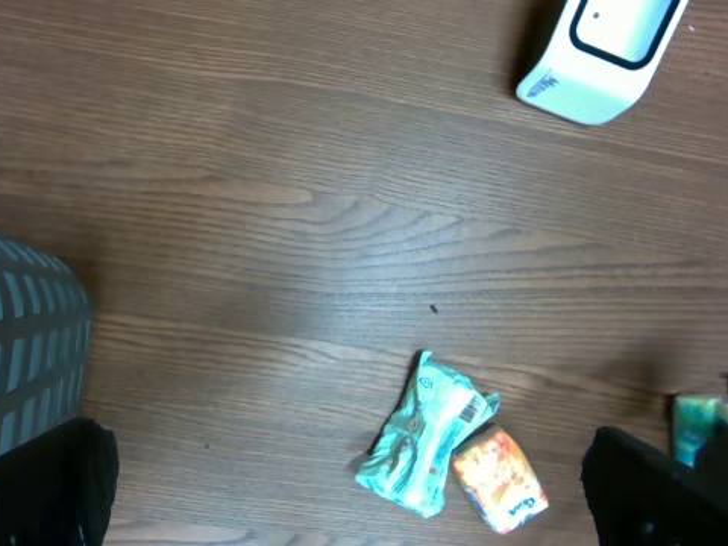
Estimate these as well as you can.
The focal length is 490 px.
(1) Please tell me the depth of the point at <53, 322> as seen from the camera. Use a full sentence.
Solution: The depth of the point at <53, 322> is 28.1 centimeters.
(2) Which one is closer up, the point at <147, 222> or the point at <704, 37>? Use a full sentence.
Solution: Between the point at <147, 222> and the point at <704, 37>, the one more in the foreground is the point at <147, 222>.
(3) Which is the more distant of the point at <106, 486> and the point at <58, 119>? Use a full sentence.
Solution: Of the point at <106, 486> and the point at <58, 119>, the one sitting further away is the point at <58, 119>.
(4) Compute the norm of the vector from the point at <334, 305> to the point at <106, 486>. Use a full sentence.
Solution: The estimated distance from the point at <106, 486> to the point at <334, 305> is 31.7 centimeters.
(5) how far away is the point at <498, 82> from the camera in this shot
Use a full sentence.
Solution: The point at <498, 82> is at a depth of 43.9 centimeters.
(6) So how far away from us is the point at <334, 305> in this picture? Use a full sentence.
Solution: The photo places the point at <334, 305> at a depth of 41.2 centimeters.
